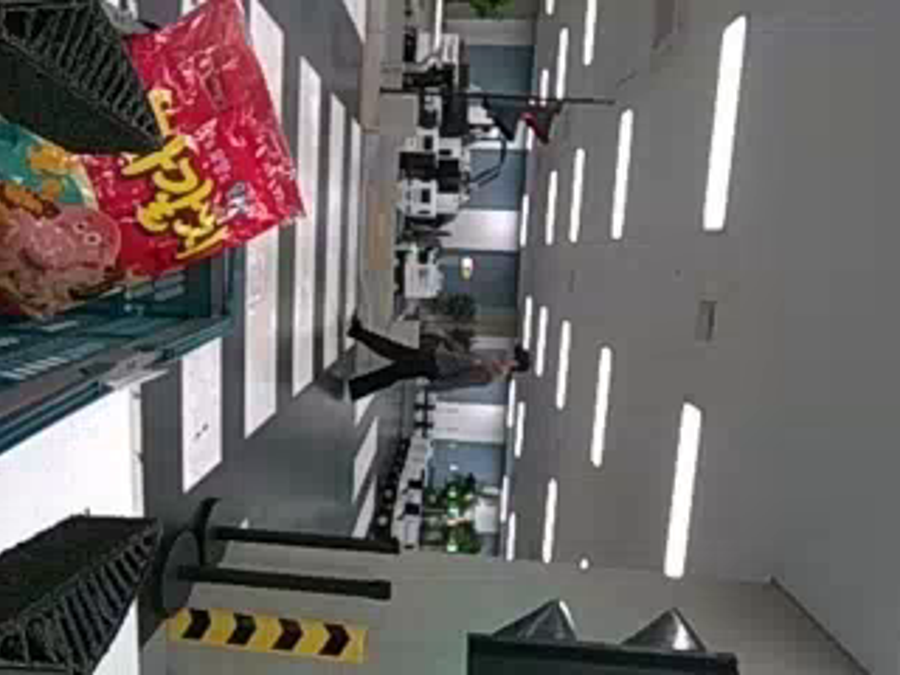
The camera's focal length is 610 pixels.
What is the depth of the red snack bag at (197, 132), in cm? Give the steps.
Actual size ~ 12.6 cm
Edges: (88, 170), (275, 106)
Size in pixels = sqrt((275 - 88)**2 + (170 - 106)**2) = 198 px
Distance from the camera = focal length * actual size / size in pixels = 610 * 12.6 / 198 = 38.8 cm
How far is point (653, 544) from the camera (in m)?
4.597
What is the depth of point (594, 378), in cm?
679.9
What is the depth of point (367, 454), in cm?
801.7
